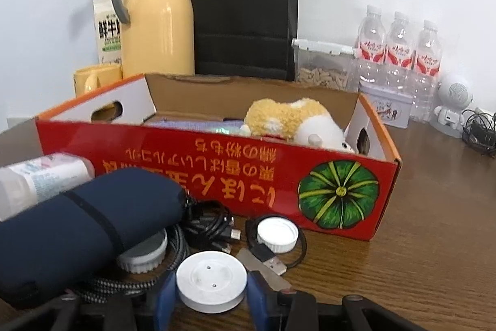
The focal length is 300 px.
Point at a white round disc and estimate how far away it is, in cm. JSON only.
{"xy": [212, 281], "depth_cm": 12.0}
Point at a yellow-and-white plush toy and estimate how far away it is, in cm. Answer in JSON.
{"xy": [302, 121], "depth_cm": 31.4}
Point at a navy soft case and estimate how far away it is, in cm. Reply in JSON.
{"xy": [59, 242], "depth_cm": 14.4}
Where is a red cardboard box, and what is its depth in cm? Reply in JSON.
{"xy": [336, 193], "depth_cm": 20.2}
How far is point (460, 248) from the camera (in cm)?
20.4
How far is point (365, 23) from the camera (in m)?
0.483
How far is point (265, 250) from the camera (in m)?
0.201
